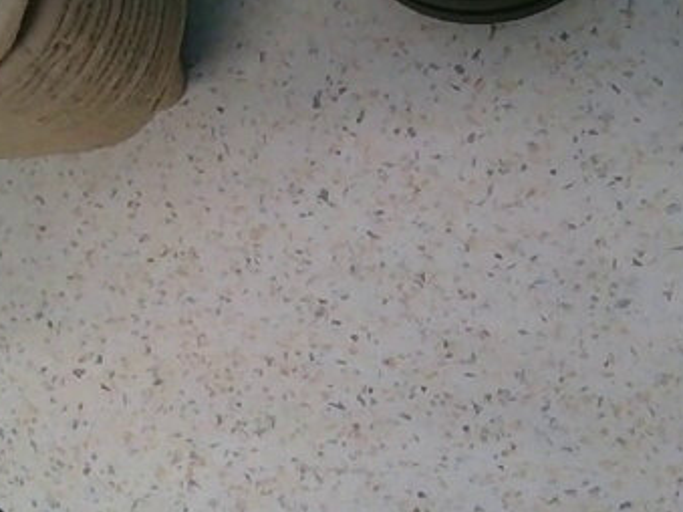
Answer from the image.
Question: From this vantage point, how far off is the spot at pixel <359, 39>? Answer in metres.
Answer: 0.259

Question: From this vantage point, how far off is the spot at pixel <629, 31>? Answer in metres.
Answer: 0.235

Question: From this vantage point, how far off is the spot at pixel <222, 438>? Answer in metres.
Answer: 0.267

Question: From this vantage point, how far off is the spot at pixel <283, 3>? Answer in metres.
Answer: 0.267

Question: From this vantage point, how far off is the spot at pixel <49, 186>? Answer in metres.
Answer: 0.290

